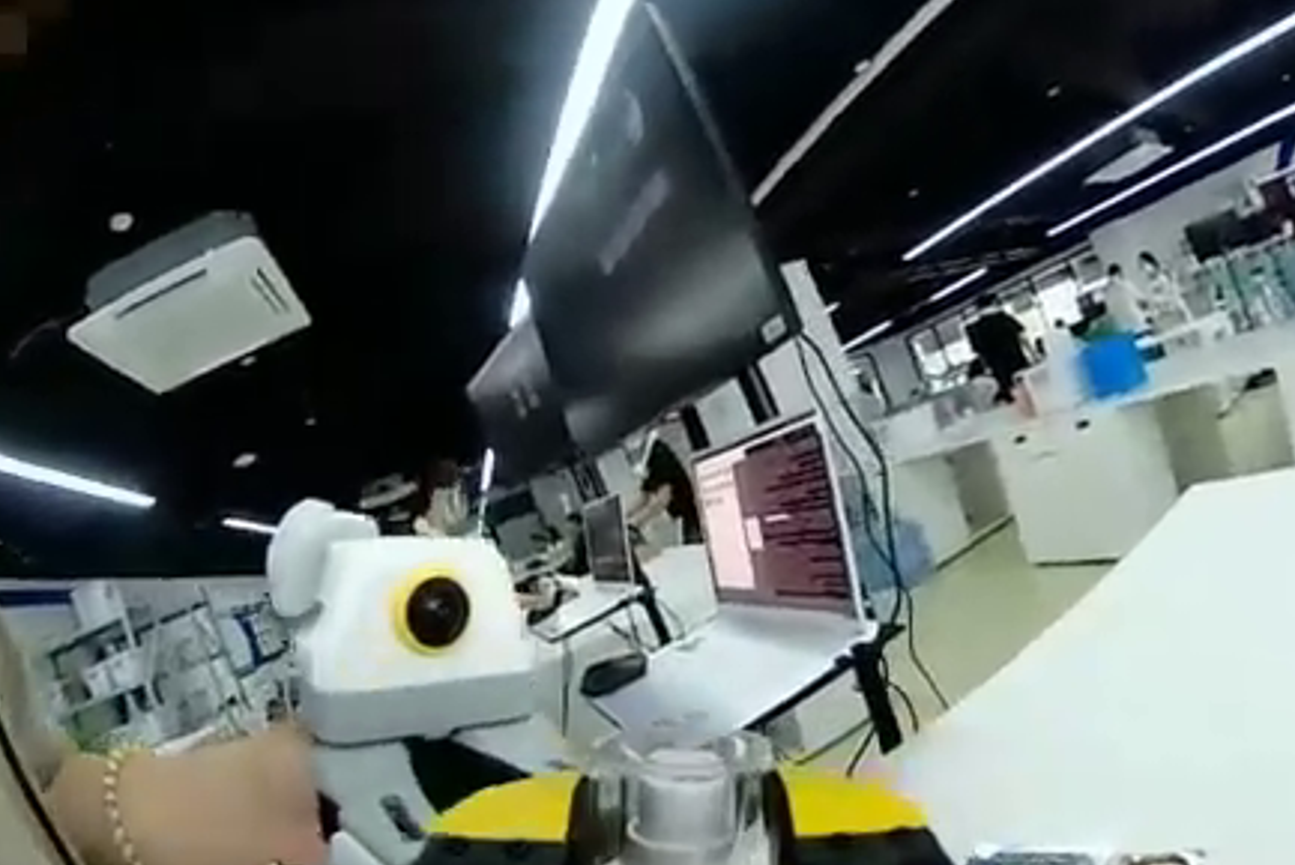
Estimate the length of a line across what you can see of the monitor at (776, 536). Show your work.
Physical size ~ 21.2 cm
Edges: (754, 436), (792, 608)
Size in the image = sqrt((792 - 754)**2 + (608 - 436)**2) = 176 px
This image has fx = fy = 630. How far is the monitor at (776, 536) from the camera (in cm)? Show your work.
Distance = focal length * physical size / size in the image = 630 * 21.2 / 176 = 75.9 cm
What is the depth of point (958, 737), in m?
0.57
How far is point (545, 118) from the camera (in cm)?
230.5
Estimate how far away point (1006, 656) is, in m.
2.12
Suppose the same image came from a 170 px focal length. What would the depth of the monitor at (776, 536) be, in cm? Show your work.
Distance = focal length * physical size / size in the image = 170 * 21.2 / 176 = 20.5 cm
